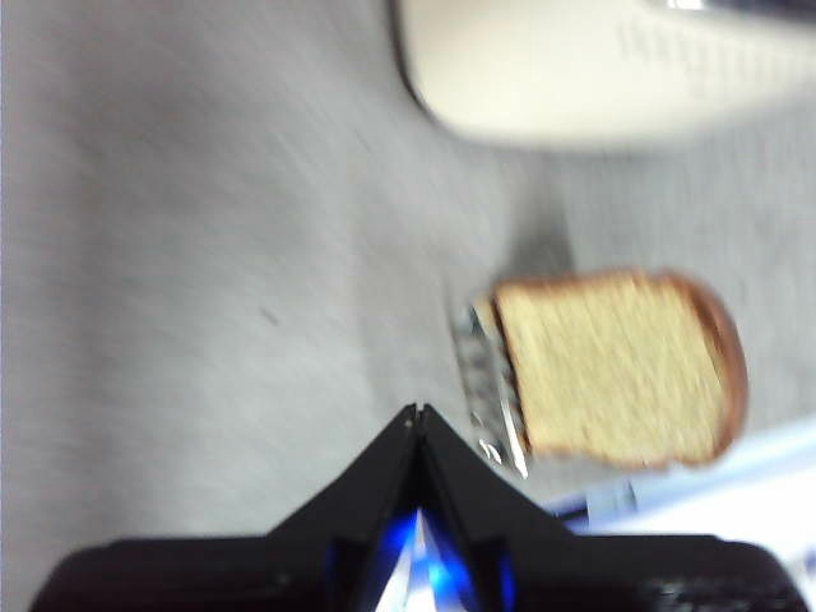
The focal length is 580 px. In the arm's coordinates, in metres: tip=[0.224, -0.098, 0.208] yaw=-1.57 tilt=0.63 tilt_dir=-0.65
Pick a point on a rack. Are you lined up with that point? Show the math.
Rack: at (492, 388)
Spot straight below the gripper: (269, 402)
Error right in the image ≈ 0.138 m
Error up in the image ≈ 0.006 m
Image right, in the arm's axes = (cos(yaw), sin(yaw)) = (cos(-1.57), sin(-1.57)) = (0.001, -1.000)
Image up, in the arm's axes = (-sin(yaw), cos(yaw)) = (1.000, 0.001)
Move = error right · image right + error up · image up = 0.138 · (0.001, -1.000) + 0.006 · (1.000, 0.001) = (0.006, -0.138) m
New position = tip + move = (0.224, -0.098) + (0.006, -0.138) = (0.230, -0.236) m
Length of the move = √(0.006² + (-0.138)²) = 0.138 m
Lined up (within 0.02 m)? 0.138 ≥ 0.02, so no
